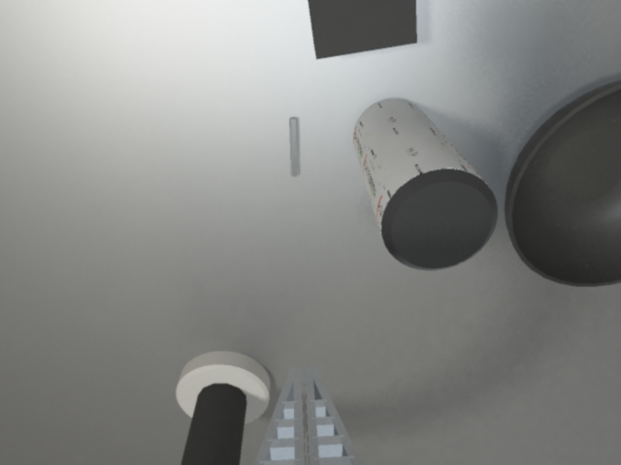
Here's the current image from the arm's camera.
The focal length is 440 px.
The forward offset of the spot at pixel 518,316 from the gripper's fingertips along the gripper's pointing direction is 0.211 metres.
To be level with the bowl located at 571,193, the gripper must still advance 0.207 metres.
The along-axis distance from the fingertips to the driver bit located at 294,146 works out to 0.213 metres.
Given the can located at 421,188 and the spot at pixel 3,246, the closer one to the gripper is the can located at 421,188.
Compared with the jaws, the bowl located at 571,193 is off to the right.
Counting only the direction the gripper points, the spot at pixel 294,346 is ahead of the jaw tips by 0.217 metres.
Compared with the jaws, the spot at pixel 518,316 is off to the right.
